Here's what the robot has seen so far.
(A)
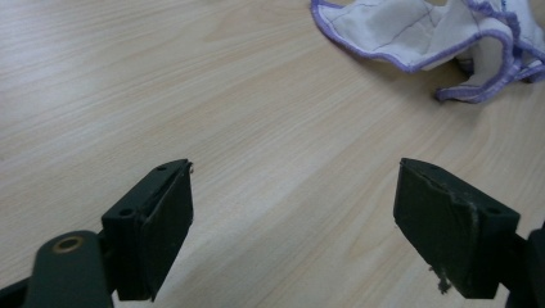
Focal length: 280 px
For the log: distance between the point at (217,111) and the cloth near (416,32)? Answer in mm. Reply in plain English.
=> The Euclidean distance from the point at (217,111) to the cloth near (416,32) measures 186 mm.
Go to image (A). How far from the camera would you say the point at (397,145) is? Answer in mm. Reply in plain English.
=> Measured from the camera, the point at (397,145) is 181 mm away.
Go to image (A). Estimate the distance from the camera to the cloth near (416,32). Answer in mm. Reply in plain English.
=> The range from the camera to the cloth near (416,32) is 236 mm.
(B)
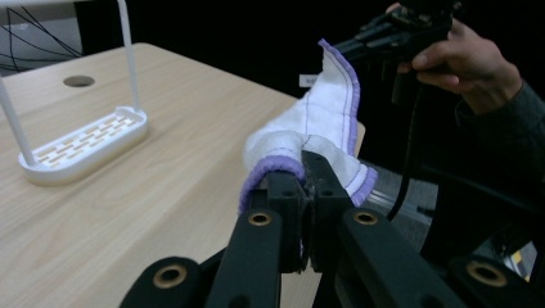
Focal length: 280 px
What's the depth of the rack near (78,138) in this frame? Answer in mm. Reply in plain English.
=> The range from the camera to the rack near (78,138) is 375 mm.
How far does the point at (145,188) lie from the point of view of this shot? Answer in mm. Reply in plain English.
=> The distance between the camera and the point at (145,188) comes out to 348 mm.
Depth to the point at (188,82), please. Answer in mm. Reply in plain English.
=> The point at (188,82) sits 592 mm from the camera.
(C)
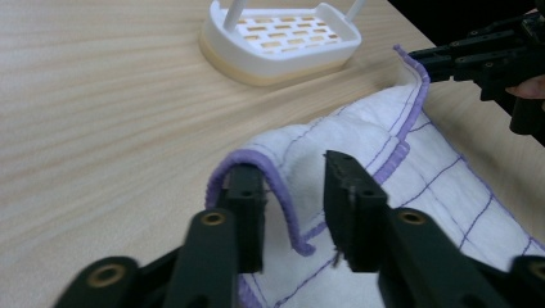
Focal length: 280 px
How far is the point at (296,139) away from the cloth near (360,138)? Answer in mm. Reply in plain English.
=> The segment joining the point at (296,139) and the cloth near (360,138) has a length of 64 mm.
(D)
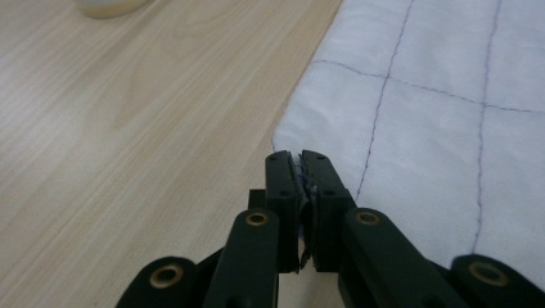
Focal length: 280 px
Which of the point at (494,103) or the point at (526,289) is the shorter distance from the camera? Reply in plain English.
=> Of the point at (526,289) and the point at (494,103), the one nearer the lens is the point at (526,289).
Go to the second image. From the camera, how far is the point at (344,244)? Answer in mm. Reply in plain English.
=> The point at (344,244) has a depth from the camera of 68 mm.
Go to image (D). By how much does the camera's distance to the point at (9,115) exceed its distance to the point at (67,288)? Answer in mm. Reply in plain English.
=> Relative to the camera, the point at (9,115) is deeper than the point at (67,288) by 51 mm.
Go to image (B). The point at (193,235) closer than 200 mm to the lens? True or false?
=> False.
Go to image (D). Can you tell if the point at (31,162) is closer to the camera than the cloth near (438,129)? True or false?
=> False.
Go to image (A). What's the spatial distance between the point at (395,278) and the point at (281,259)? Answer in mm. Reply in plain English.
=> Measured in 3D, the distance from the point at (395,278) to the point at (281,259) is 54 mm.
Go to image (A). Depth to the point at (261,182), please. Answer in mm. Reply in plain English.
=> In camera coordinates, the point at (261,182) has a depth of 147 mm.
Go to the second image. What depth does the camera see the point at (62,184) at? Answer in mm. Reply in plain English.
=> The camera sees the point at (62,184) at a depth of 324 mm.
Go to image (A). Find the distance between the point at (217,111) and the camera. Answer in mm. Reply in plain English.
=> In camera coordinates, the point at (217,111) has a depth of 172 mm.
